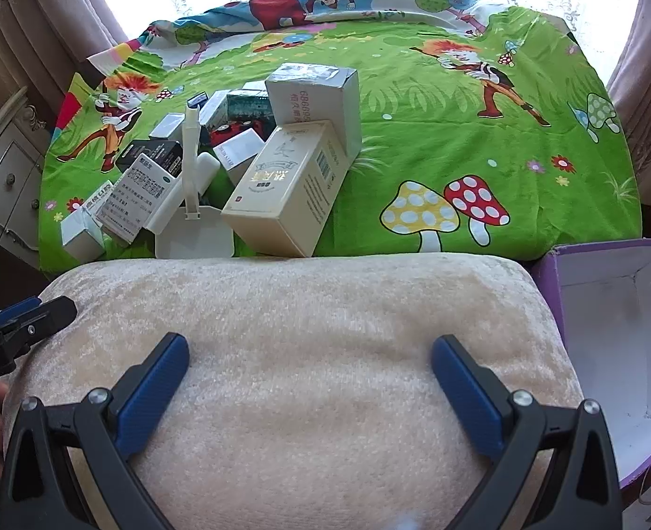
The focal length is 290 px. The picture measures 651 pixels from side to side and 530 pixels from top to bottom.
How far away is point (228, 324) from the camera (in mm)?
117

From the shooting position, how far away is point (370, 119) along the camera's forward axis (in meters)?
0.28

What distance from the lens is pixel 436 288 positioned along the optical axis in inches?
5.32

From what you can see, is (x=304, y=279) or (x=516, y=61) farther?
(x=516, y=61)

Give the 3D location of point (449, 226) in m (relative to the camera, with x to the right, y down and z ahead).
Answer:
(0.100, -0.030, 0.216)

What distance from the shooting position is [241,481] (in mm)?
68

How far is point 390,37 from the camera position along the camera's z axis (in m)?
0.39

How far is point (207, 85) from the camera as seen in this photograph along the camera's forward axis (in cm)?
36.6

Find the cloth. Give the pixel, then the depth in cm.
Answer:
(494, 147), 24.8 cm

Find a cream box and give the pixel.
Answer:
[287, 194]

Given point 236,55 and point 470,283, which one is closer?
point 470,283

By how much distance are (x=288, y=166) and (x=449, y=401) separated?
0.538 ft

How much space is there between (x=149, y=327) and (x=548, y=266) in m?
0.28

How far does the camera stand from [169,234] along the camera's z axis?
0.21 meters

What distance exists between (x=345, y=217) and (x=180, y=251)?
0.14 metres

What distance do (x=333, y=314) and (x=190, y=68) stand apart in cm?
56.6

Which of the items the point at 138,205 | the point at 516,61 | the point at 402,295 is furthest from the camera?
the point at 516,61

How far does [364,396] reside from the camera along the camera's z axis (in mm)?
93

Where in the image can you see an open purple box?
[611,335]

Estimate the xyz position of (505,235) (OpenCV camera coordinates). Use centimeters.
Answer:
(14.9, -2.2, 20.5)
